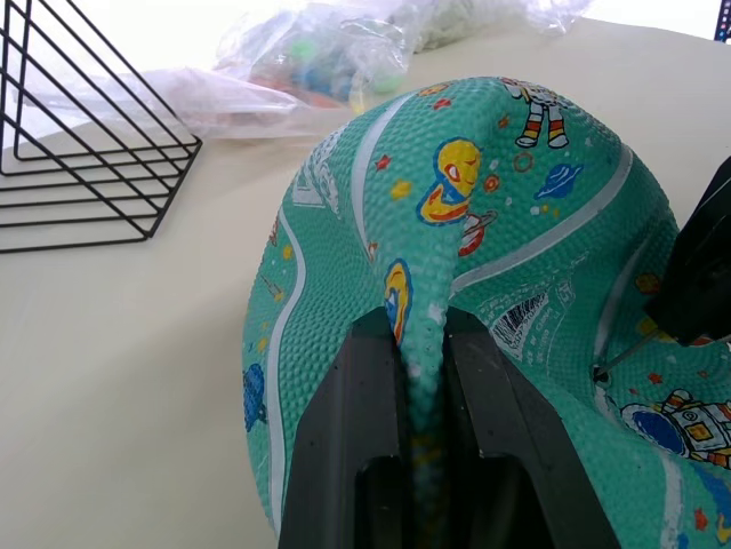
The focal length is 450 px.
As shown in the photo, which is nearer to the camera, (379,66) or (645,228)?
(645,228)

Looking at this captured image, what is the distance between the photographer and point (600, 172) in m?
0.133

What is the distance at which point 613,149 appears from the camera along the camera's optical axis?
0.438 feet

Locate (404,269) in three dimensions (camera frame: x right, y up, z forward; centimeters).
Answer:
(0.7, 0.1, 7.8)

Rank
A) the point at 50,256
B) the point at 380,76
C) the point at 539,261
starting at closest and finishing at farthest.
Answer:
the point at 539,261, the point at 50,256, the point at 380,76

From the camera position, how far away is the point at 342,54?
48.6 cm

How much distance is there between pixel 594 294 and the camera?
149mm

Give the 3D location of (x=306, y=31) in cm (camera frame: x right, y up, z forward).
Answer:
(-6.8, 28.8, 52.1)

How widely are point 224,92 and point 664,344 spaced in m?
0.402

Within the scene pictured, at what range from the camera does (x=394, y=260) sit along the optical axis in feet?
0.263

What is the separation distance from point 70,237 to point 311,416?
363mm

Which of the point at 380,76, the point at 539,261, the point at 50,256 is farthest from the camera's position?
the point at 380,76

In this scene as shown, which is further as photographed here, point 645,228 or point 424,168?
point 645,228

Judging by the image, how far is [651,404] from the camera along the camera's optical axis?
0.148m

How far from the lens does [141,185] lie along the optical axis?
0.391 m

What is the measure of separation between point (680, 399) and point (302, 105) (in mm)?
371

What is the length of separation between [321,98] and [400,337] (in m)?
0.427

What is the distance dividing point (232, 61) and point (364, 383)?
546 mm

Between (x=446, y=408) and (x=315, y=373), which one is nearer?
(x=446, y=408)

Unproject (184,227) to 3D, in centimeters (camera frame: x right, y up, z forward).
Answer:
(-14.0, 3.8, 34.6)

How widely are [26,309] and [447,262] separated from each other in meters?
0.325

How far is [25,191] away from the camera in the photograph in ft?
1.311

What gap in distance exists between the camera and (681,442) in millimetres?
141
